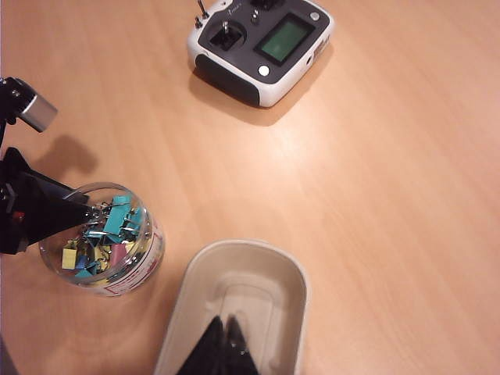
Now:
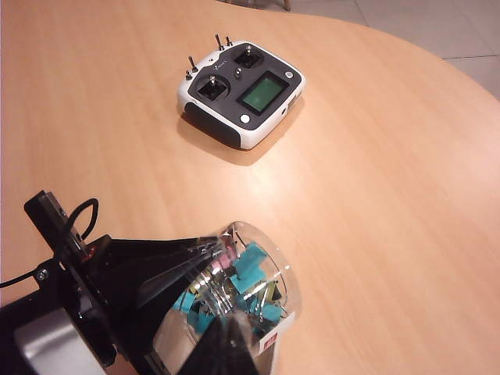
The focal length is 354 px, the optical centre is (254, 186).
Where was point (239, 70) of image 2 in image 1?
[256, 14]
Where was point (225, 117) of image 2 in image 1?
[241, 70]
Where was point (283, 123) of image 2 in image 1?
[308, 75]
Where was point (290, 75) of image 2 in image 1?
[316, 16]
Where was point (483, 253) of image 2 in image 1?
out of view
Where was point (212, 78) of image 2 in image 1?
[225, 24]
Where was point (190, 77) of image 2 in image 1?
[200, 25]
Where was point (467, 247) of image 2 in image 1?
out of view
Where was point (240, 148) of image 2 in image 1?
[259, 105]
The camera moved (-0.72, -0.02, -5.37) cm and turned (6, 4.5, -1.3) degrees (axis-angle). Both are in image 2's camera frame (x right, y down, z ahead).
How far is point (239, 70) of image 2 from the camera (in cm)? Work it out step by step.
Match in image 1: (256, 14)
Lens distortion: small
Without the rotation = (256, 14) rotated by (-6, -4.5, 1.3) degrees = (232, 57)
Disparity in y = 57 - 70 = -13 px
Pixels from centre = 57 - 186 = -129 px
Depth = (focal length * move down - pixels from centre * move ahead) / disparity = (354 * (-0.02) - (-129) * (-5.37)) / (-13) = (-7.08 - 692.73) / (-13) = -699.81 / (-13) = 53.8 cm
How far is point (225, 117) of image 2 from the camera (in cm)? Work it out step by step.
Match in image 1: (241, 70)
Lens distortion: small
Without the rotation = (241, 70) rotated by (-6, -4.5, 1.3) degrees = (216, 109)
Disparity in x = 216 - 225 = -9 px, too small to triangulate
Estimated depth ~ 50.6 cm
